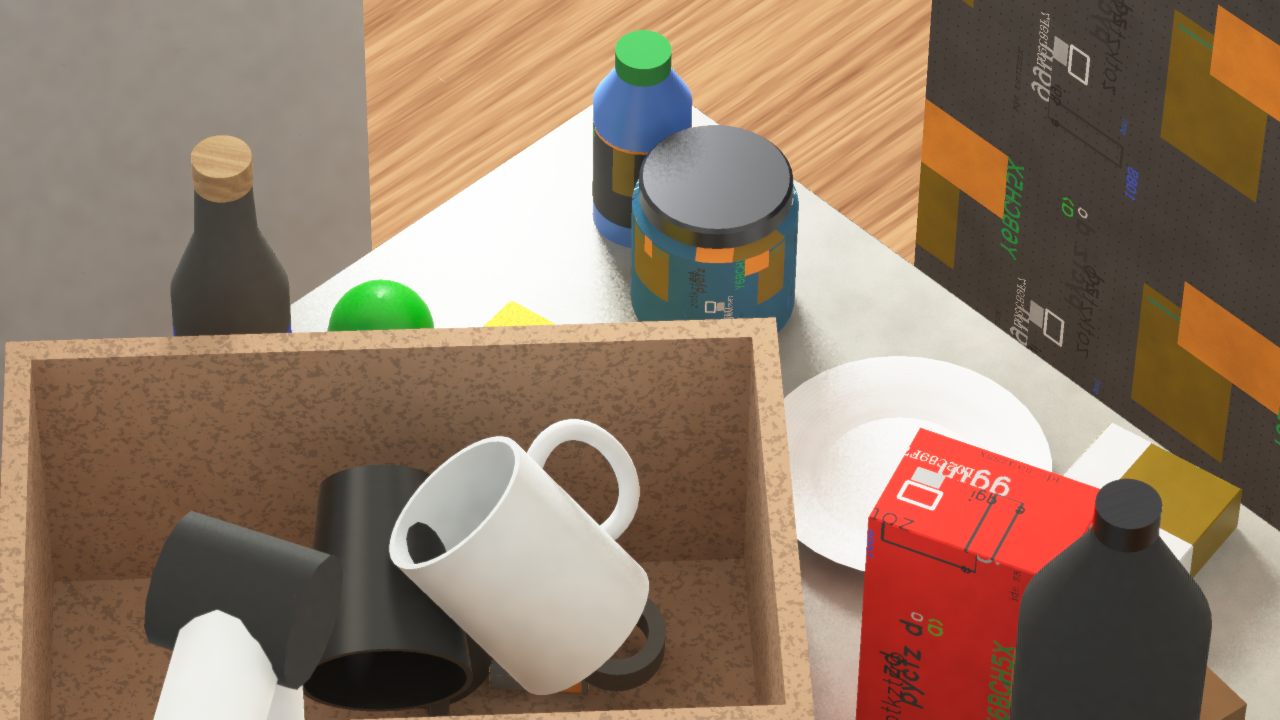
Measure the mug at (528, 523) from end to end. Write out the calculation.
Physical size: about 12.2 cm
Endpoints: (456, 454), (634, 626)
Apparent size = sqrt((634 - 456)^2 + (626 - 454)^2) = 248 px
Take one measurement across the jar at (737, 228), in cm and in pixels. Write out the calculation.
Physical size: about 8.7 cm
Endpoints: (632, 224), (797, 231)
Apparent size = sqrt((797 - 632)^2 + (231 - 224)^2) = 165 px
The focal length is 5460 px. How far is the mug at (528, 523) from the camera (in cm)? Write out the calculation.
Depth = focal length * physical size / apparent size = 5460 * 12.2 / 248 = 268.6 cm
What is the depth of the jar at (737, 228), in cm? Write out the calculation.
Depth = focal length * physical size / apparent size = 5460 * 8.7 / 165 = 287.9 cm
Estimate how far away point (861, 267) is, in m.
2.97
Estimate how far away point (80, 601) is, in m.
2.79
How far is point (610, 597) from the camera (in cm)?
261.3
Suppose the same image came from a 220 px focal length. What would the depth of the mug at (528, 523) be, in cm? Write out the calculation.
Depth = focal length * physical size / apparent size = 220 * 12.2 / 248 = 10.8 cm
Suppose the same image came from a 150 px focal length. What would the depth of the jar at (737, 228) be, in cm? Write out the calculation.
Depth = focal length * physical size / apparent size = 150 * 8.7 / 165 = 7.9 cm
